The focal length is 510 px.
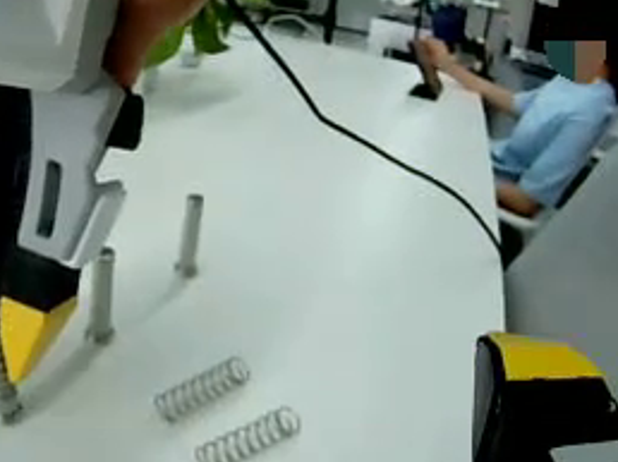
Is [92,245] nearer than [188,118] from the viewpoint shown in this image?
Yes

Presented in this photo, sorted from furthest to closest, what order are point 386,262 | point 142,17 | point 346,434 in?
1. point 386,262
2. point 346,434
3. point 142,17

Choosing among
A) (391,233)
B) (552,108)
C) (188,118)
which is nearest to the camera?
(391,233)

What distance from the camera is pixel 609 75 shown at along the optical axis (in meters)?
1.001

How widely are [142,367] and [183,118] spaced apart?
0.474 metres

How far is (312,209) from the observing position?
0.497 meters

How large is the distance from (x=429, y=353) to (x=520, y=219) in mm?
850

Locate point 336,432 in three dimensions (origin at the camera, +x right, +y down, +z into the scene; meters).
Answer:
(0.019, 0.107, 0.256)

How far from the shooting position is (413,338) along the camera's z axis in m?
0.344

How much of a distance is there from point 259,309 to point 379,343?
8.3cm

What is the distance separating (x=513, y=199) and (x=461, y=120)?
8.97 inches

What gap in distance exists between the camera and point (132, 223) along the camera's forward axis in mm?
392

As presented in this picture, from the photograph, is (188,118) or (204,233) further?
(188,118)

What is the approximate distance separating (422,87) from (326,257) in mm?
928

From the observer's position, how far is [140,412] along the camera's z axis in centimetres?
23.3

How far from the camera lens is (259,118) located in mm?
743

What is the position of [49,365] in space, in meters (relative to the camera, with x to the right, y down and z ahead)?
(-0.131, 0.077, 0.238)

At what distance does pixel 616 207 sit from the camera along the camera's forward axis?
354 millimetres

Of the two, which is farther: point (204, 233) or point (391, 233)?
point (391, 233)

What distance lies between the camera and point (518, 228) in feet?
3.424

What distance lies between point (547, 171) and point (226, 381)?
1012 millimetres

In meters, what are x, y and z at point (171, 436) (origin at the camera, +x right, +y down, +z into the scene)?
(-0.060, 0.102, 0.226)

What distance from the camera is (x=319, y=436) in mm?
250
